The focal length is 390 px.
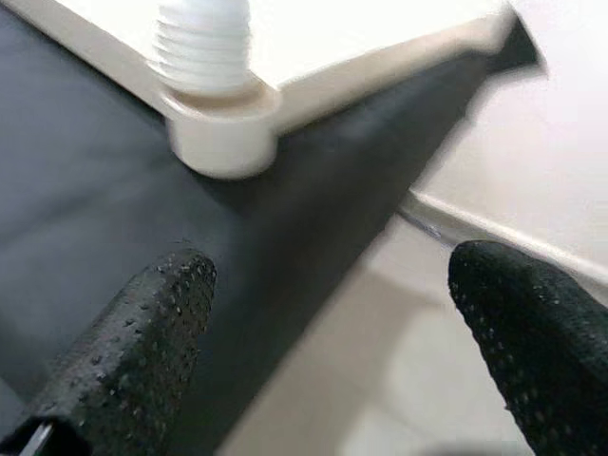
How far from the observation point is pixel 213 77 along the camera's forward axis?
19.6 centimetres

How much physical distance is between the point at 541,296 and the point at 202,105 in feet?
0.579

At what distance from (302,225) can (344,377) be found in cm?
72.5

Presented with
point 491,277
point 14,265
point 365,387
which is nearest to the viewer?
point 491,277

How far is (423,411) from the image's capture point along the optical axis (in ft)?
2.726

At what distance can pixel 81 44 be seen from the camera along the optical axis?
29.6 cm

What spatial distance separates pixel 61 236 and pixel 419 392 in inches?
33.62

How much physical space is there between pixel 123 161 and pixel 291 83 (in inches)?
4.21

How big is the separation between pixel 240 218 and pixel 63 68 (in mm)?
210

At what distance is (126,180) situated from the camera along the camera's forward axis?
0.208 m

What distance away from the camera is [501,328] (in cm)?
7.9

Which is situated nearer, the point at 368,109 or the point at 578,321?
the point at 578,321

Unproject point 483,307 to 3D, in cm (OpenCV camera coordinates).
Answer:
(4.0, 1.8, 8.6)

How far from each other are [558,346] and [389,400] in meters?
0.866

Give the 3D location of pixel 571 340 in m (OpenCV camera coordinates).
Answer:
(0.043, 0.018, 0.062)

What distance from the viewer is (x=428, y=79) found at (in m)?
0.338

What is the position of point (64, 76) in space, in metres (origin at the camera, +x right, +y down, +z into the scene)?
(-0.177, -0.112, 0.282)

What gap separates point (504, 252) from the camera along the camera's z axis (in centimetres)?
8.6

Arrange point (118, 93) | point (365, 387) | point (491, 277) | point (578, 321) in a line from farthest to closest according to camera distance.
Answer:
1. point (365, 387)
2. point (118, 93)
3. point (491, 277)
4. point (578, 321)

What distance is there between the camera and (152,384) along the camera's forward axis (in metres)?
0.064

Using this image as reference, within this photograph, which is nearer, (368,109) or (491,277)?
(491,277)

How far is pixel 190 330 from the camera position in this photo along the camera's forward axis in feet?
0.264
